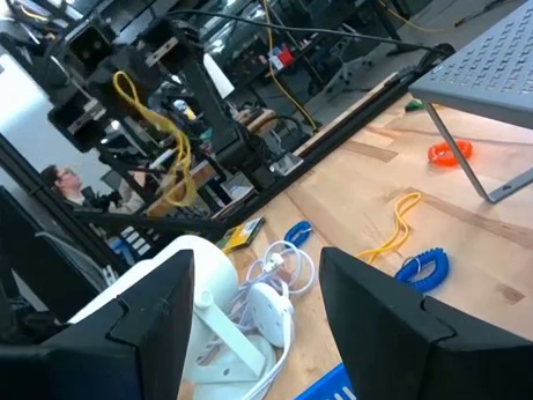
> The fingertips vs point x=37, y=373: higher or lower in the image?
Higher
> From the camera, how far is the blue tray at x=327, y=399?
9.7 inches
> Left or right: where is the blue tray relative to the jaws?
Right
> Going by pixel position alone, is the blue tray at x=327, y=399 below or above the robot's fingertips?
Below
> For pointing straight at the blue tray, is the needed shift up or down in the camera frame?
Down
